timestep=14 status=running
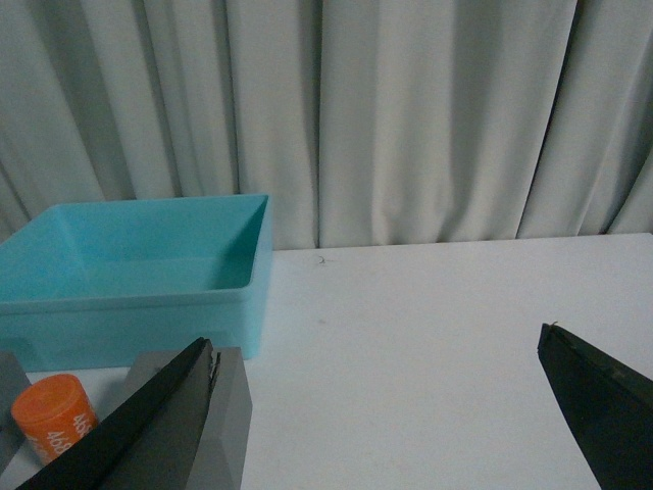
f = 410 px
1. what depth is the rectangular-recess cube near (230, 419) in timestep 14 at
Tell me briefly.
The rectangular-recess cube near (230, 419) in timestep 14 sits about 11.9 inches away.
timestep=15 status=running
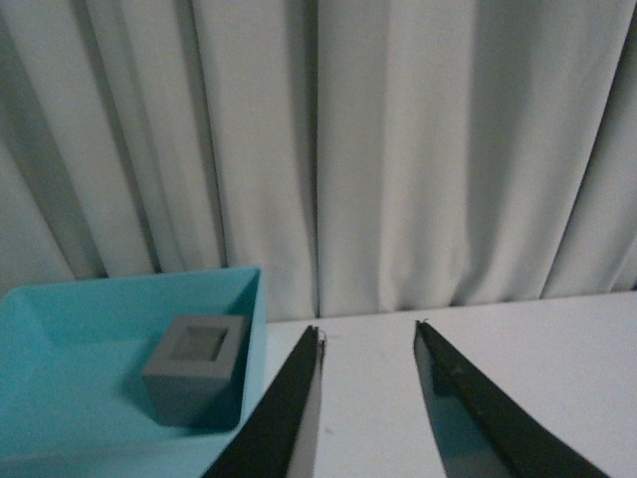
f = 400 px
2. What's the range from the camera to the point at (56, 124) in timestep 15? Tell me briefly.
It's roughly 15.2 inches from the lens.
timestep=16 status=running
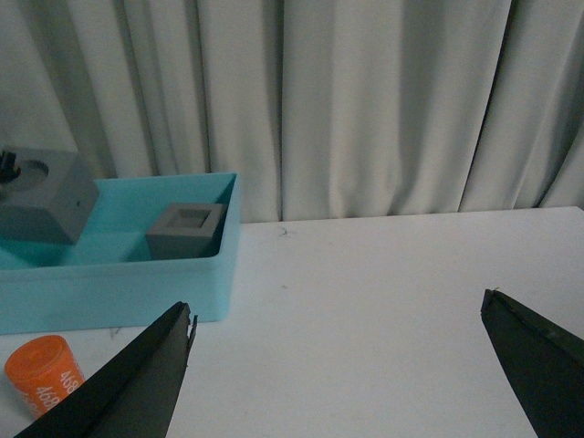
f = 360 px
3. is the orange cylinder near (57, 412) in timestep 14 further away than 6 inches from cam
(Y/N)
Y
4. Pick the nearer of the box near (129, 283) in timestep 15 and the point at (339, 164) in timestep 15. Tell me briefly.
The point at (339, 164) in timestep 15 sits closer.
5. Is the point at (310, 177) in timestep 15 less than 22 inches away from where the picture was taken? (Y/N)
Y
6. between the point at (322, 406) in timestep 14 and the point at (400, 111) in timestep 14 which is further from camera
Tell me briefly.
The point at (400, 111) in timestep 14, it's more distant.
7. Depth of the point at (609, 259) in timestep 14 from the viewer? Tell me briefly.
23.9 inches from the camera.
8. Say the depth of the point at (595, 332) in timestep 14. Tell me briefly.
Close to 18.8 inches.
